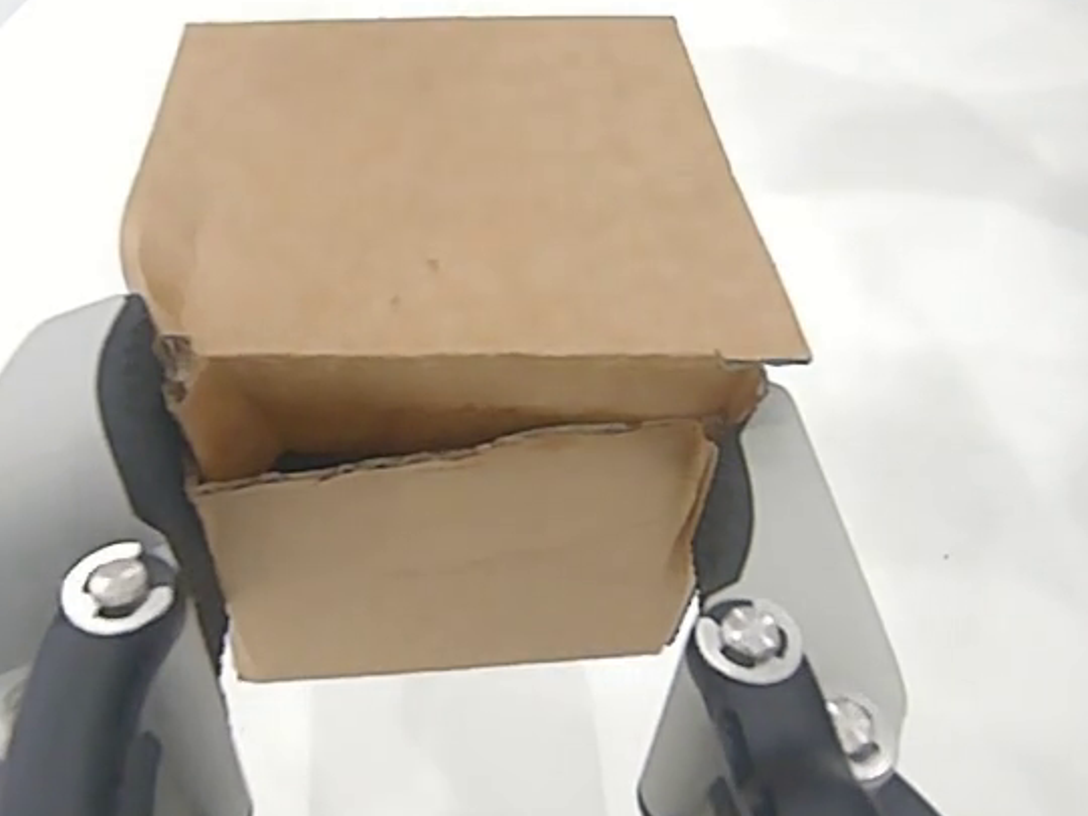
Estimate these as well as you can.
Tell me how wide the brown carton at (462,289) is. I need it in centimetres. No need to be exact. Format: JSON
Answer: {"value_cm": 7}
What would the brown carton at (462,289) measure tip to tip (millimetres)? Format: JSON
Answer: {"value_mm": 101}
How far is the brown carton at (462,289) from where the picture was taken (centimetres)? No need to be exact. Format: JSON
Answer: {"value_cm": 11}
